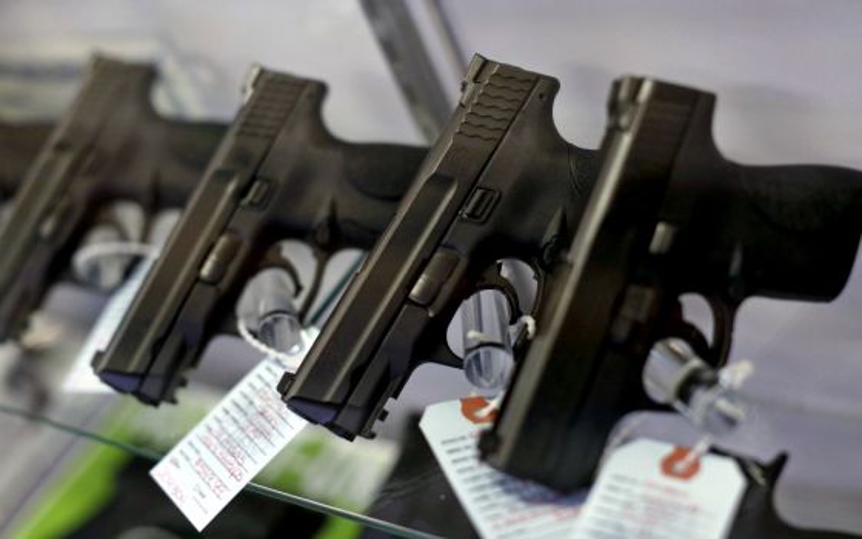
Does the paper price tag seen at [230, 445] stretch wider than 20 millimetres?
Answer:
Yes.
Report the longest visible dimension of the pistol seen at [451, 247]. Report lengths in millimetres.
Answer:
172 millimetres.
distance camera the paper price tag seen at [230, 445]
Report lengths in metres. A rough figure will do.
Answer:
0.63 metres.
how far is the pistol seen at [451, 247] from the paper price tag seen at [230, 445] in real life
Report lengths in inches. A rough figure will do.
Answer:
5 inches.
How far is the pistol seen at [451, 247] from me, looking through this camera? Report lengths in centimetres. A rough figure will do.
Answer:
61 centimetres.
